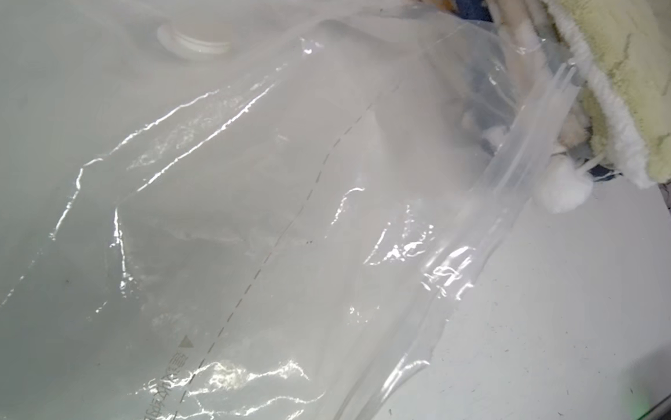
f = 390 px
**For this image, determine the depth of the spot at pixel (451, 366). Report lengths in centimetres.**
31.9

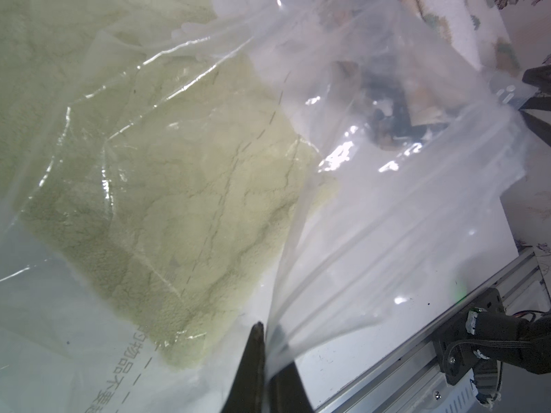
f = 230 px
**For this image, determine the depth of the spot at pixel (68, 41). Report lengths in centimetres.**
19.4

